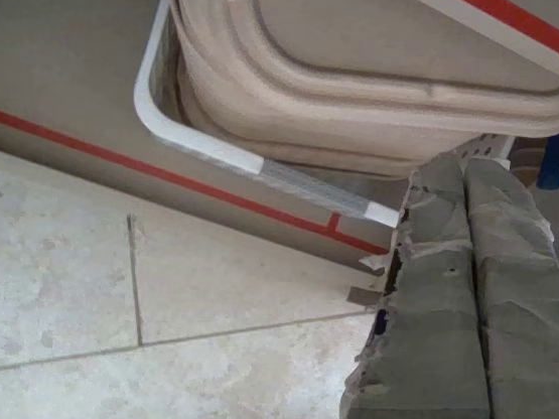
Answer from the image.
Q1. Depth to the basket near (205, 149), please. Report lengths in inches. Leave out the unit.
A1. 17.0

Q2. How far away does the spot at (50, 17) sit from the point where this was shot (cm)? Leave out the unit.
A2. 60.3

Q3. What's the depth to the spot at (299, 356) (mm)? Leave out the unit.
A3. 731

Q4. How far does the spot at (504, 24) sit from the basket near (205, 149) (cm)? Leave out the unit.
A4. 23.0

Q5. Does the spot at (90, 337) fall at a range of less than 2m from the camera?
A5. Yes.

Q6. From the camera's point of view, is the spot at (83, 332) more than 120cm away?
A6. No.

